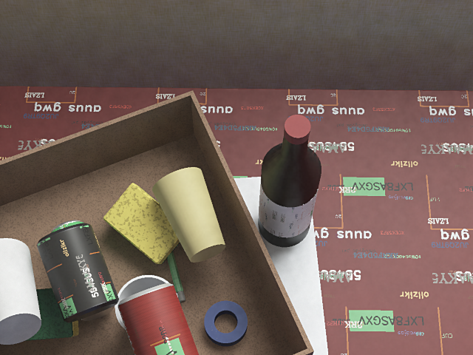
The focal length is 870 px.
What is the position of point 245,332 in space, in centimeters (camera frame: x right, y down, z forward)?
(1.3, 21.2, 119.4)

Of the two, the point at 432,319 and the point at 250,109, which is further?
the point at 250,109

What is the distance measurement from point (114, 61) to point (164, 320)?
2.075 feet

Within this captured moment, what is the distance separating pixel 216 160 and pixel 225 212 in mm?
100

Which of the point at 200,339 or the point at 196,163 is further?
the point at 196,163

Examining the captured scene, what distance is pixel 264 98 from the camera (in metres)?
1.355

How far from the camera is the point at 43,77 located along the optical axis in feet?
5.235

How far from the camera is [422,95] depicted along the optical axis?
1.359m

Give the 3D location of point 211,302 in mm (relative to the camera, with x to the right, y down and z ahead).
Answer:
(-36, 174, 1217)

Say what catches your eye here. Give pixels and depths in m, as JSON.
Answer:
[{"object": "can", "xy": [77, 272], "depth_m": 1.079}, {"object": "cup", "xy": [191, 213], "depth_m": 1.151}]

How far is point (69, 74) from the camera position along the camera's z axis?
1.585 m

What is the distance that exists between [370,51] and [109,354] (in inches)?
27.18

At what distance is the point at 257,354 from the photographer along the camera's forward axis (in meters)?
1.187

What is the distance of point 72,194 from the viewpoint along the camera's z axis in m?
1.284

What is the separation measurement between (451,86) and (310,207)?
58.9 cm

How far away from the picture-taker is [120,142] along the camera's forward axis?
1256 millimetres

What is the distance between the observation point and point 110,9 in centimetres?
140.1

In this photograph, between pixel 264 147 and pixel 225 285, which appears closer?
pixel 225 285
